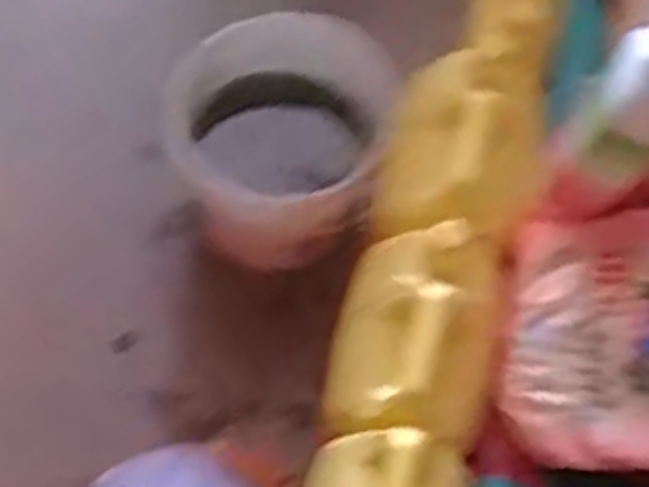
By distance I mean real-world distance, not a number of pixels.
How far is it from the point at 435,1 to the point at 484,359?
0.676 metres

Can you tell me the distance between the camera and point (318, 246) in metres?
1.204

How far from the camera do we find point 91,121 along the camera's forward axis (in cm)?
133.7

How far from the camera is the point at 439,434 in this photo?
0.941 meters

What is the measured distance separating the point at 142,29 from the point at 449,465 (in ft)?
2.355

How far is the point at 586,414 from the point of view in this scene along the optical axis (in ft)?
3.183

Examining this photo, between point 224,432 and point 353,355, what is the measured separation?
249mm

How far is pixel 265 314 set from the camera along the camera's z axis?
1208 millimetres

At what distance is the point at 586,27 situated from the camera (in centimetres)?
123.8

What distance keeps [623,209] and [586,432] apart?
22.4 cm

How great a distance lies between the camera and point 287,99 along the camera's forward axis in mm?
1300

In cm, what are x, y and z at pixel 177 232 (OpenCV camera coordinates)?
(-16.3, -1.1, 125.7)

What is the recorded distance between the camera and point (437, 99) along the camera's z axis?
3.647 ft

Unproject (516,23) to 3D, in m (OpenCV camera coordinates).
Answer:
(0.171, -0.197, 1.086)

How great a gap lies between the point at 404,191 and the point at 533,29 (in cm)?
18.9

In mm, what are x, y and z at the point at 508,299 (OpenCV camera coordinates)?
(159, 51, 1031)

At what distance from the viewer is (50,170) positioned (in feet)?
4.296
